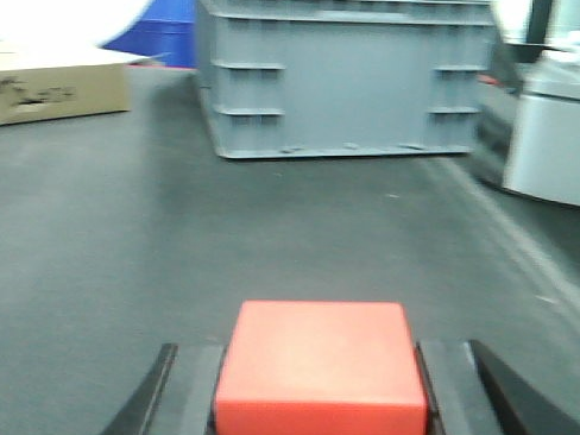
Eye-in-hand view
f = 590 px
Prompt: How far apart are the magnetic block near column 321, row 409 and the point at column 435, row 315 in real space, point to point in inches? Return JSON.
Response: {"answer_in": 19.5}

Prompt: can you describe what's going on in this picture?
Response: a red-orange block sits between the dark jaws of a gripper, above a dark grey surface. a grey plastic crate stands at the back, with a brown cardboard box off to the left. there's also a whitish object on the right and something bright blue in the background.

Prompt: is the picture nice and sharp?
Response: not really, it's fairly soft and a bit blurry.

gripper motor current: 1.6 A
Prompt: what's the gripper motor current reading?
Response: 1.6 A

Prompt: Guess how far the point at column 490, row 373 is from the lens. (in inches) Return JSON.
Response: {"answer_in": 3.7}

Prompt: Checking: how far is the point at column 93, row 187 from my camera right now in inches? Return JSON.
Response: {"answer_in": 31.4}

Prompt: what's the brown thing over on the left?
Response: it looks like a cardboard box.

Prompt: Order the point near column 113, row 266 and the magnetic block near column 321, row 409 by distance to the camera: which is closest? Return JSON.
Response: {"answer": "magnetic block"}

